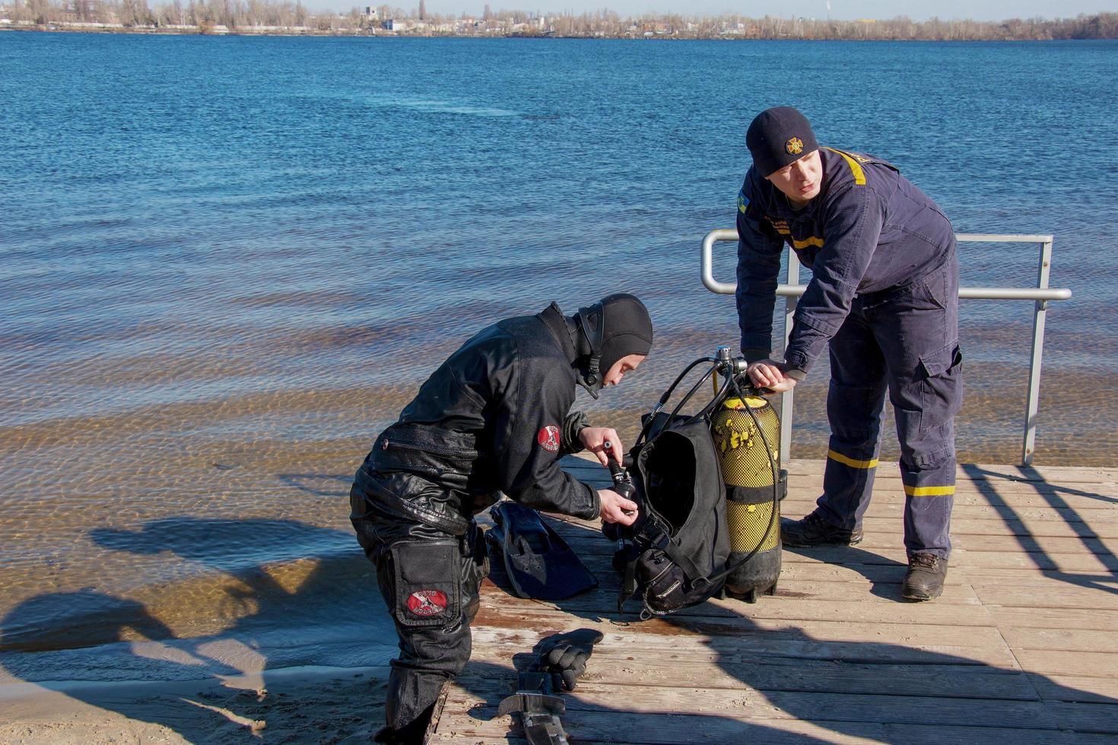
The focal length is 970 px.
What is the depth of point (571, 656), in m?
2.979
